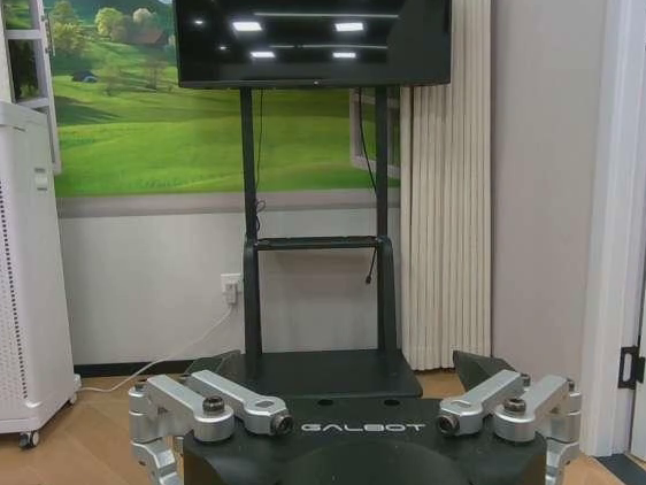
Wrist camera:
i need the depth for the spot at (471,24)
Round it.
Around 1.7 m.
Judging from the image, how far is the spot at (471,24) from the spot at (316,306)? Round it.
Straight line: 1.3 m.
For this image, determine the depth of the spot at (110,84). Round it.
1.7 m from the camera.
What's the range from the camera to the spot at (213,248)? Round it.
Looks like 1.9 m.
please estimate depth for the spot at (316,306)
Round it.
Approximately 1.9 m.
